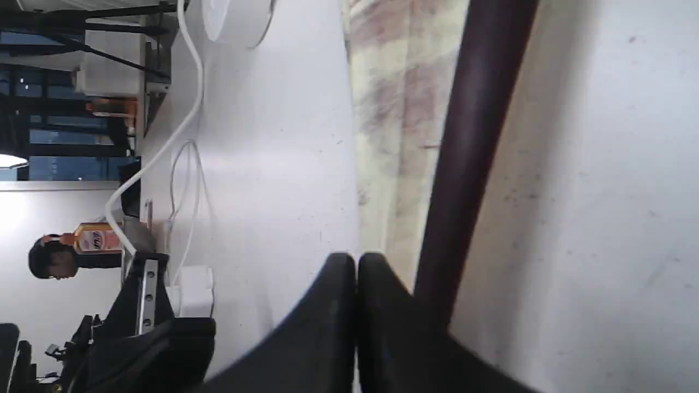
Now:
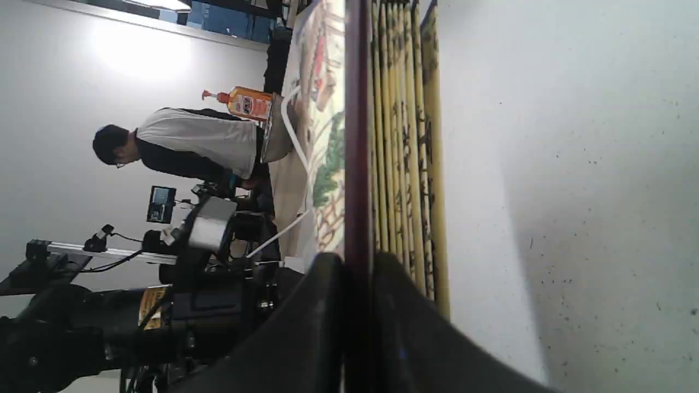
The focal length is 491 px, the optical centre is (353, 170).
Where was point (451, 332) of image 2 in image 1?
on the gripper
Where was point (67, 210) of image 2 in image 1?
out of view
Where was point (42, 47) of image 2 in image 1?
out of view
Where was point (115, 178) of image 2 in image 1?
out of view
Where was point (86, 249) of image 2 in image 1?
out of view
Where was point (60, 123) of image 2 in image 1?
out of view
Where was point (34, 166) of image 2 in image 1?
out of view
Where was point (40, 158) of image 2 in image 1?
out of view
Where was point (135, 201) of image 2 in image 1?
out of view
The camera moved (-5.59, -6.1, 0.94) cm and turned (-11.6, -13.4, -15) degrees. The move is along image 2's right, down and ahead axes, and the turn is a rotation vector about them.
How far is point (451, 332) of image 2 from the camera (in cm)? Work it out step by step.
Match in image 1: it moves with the camera, so can't triangulate
Depth ~ 7.8 cm
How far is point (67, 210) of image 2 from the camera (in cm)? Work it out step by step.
Match in image 1: out of view, so can't triangulate
Depth ~ 343.8 cm
